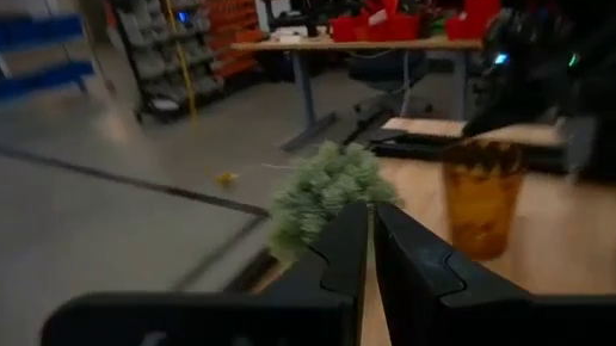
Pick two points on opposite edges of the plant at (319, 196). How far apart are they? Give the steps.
Actual size: about 11.7 cm
Edges: (274, 221), (378, 164)
Apparent size = sqrt((378 - 274)^2 + (221 - 164)^2) = 119 px
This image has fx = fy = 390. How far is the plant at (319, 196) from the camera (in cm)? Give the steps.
Distance = focal length * actual size / apparent size = 390 * 11.7 / 119 = 38.3 cm
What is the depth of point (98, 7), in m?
4.281
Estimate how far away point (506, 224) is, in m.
0.403
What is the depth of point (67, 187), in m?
2.691
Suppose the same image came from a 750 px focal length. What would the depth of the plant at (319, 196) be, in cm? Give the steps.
Distance = focal length * actual size / apparent size = 750 * 11.7 / 119 = 73.7 cm
